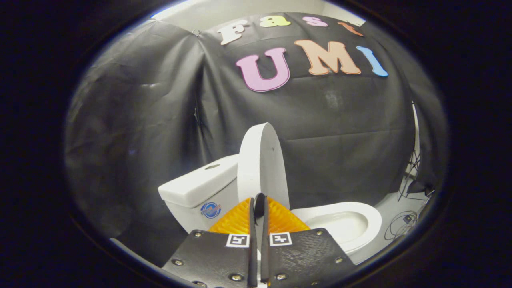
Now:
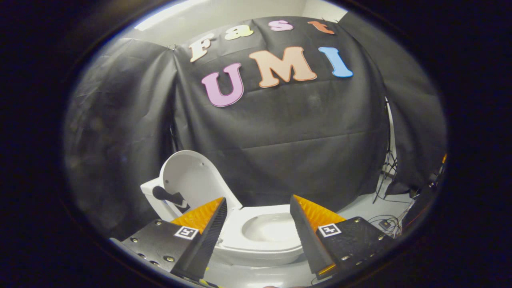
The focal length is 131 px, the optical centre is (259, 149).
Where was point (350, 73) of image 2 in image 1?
[386, 73]
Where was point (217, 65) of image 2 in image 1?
[255, 48]
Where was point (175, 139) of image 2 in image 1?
[201, 125]
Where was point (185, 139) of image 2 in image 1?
[214, 125]
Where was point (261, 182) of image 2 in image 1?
[303, 179]
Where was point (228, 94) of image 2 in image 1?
[270, 78]
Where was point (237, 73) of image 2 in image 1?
[281, 58]
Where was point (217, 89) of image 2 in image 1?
[257, 72]
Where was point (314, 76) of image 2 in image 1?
[359, 71]
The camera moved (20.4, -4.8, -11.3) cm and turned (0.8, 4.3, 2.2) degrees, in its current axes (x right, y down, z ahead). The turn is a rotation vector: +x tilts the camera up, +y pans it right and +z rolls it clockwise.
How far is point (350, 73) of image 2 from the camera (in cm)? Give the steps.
Match in image 1: (386, 73)
Lens distortion: too large to triangulate
Depth ≈ 55.7 cm
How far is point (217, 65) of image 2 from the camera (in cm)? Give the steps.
Match in image 1: (255, 48)
Lens distortion: too large to triangulate
Depth ≈ 74.3 cm
